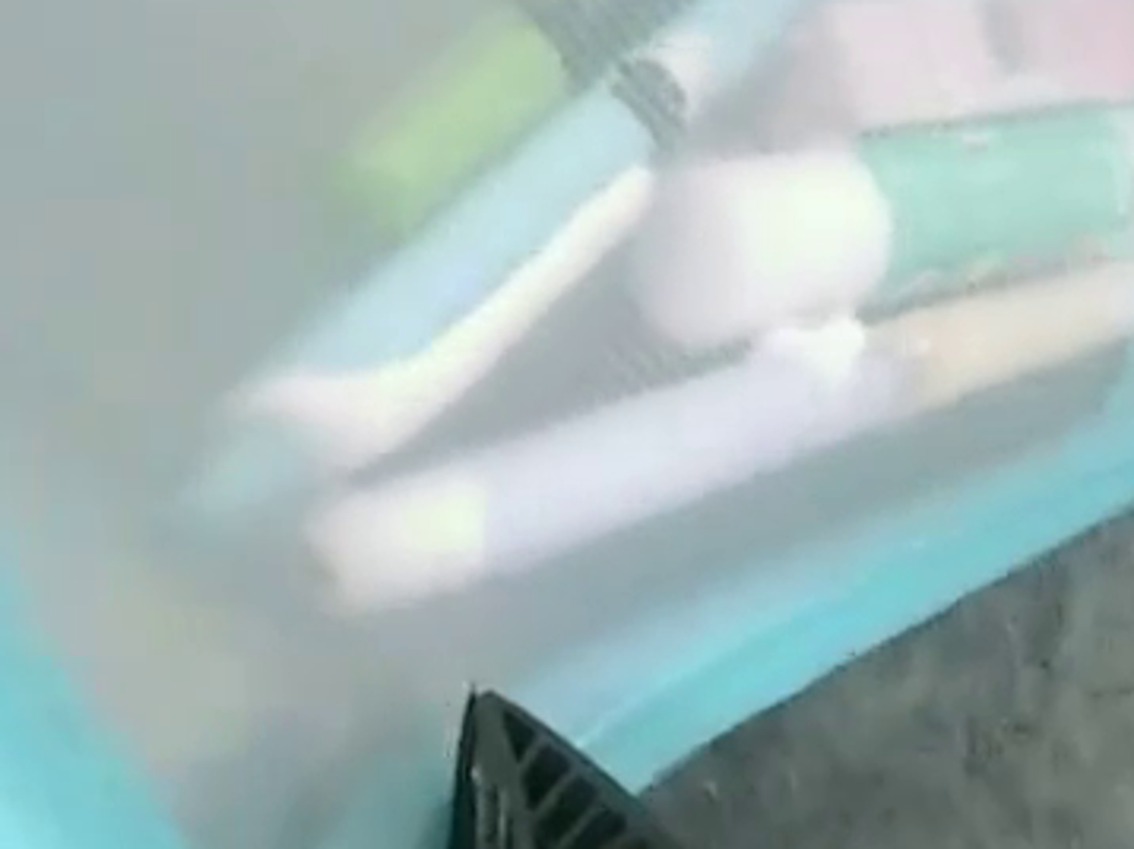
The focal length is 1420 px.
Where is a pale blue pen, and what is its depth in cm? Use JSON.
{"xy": [438, 315], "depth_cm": 15.9}
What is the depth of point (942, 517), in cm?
18.3
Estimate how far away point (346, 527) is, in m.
0.154
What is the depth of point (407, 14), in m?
0.162
